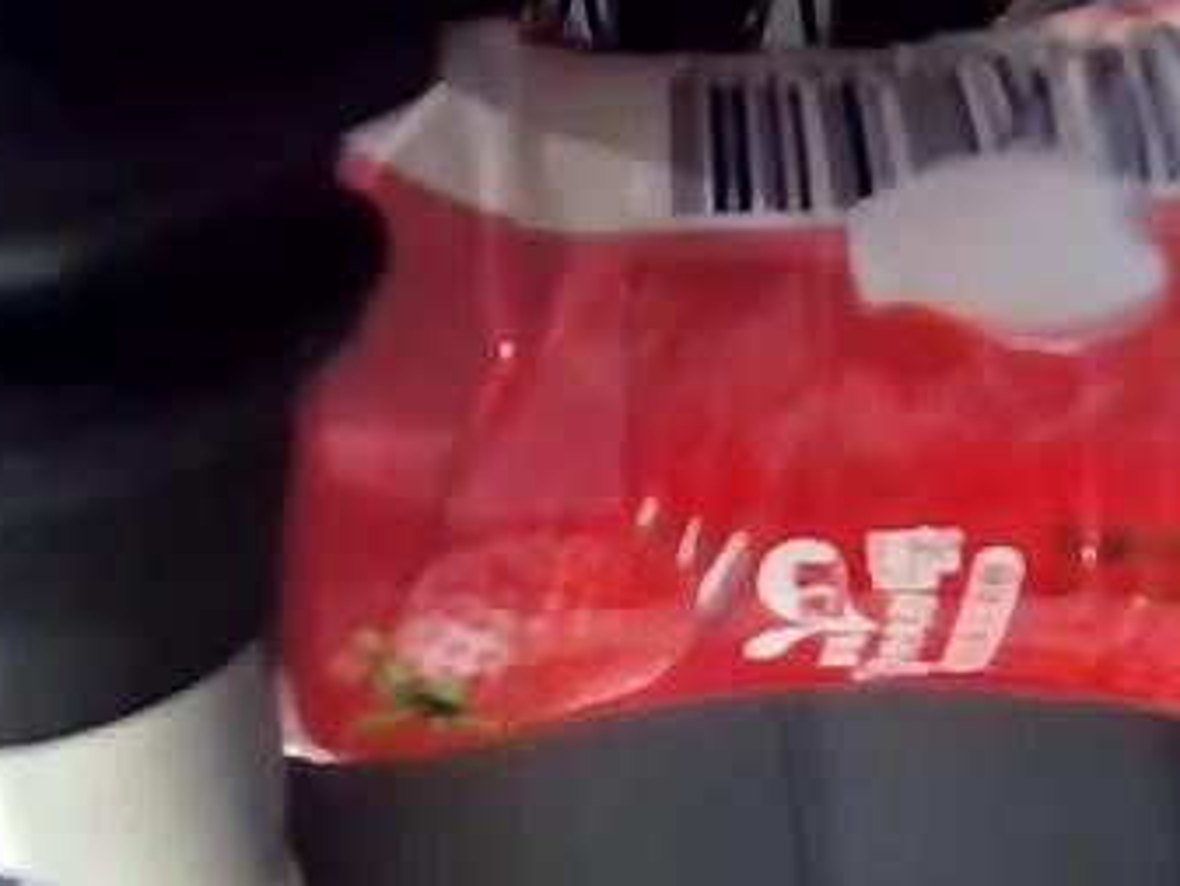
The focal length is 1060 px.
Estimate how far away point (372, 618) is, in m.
0.079
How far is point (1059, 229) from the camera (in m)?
0.074
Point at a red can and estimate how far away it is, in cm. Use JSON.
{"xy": [1024, 362], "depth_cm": 7.8}
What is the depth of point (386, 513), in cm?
7.6
